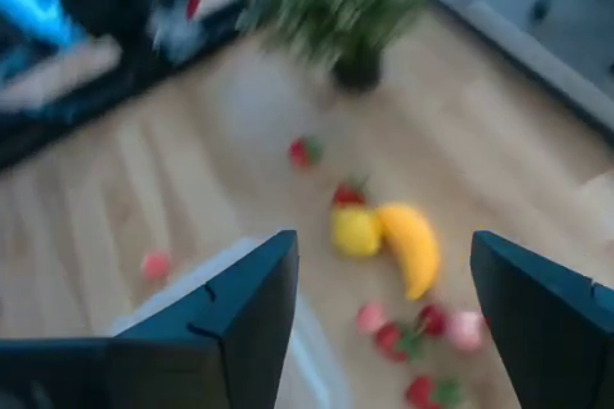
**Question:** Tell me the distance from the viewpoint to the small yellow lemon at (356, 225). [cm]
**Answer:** about 38.9 centimeters

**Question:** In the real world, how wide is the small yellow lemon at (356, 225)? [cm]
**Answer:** about 4.7 centimeters

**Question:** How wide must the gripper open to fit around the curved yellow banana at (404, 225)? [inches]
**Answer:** about 1.6 inches

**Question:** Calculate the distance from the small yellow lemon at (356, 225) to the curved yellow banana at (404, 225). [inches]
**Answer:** about 1.8 inches

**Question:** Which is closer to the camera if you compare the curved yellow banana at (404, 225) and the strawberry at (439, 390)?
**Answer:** the strawberry

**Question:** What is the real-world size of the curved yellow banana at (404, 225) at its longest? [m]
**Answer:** about 0.085 meters

